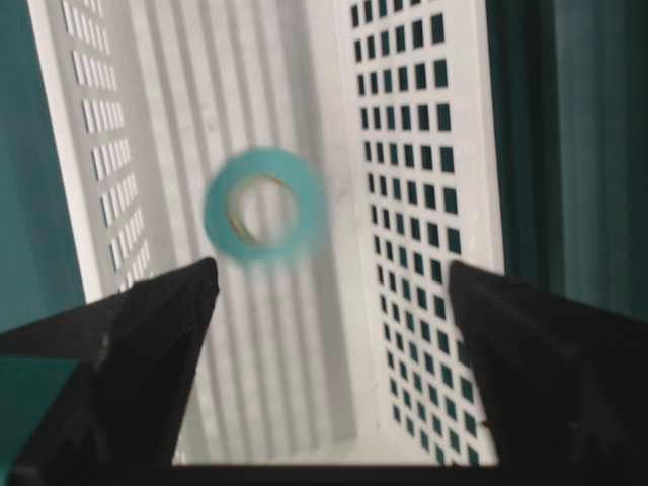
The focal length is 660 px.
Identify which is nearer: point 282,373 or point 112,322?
point 112,322

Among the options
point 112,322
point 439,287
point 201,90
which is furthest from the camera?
point 201,90

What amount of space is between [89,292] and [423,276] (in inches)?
5.76

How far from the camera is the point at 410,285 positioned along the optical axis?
0.299m

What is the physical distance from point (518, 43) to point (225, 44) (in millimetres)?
144

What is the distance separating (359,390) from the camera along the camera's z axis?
1.209 ft

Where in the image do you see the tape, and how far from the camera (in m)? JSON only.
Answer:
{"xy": [265, 206], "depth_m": 0.330}

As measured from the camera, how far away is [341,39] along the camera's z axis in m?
0.321

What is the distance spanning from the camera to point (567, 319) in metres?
0.104

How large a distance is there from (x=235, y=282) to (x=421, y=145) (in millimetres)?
126

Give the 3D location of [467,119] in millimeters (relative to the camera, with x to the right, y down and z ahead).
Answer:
(50, -45, 224)

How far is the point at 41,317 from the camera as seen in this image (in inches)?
12.72

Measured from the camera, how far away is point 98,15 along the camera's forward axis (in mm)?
290

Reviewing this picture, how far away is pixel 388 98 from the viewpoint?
0.934 feet

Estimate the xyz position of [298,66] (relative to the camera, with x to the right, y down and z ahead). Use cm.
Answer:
(-1.1, -9.2, 32.4)

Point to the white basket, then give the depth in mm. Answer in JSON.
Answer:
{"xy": [334, 335], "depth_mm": 358}

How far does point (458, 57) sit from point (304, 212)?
13.2cm

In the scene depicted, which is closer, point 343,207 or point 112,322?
point 112,322

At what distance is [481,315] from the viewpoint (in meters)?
0.128
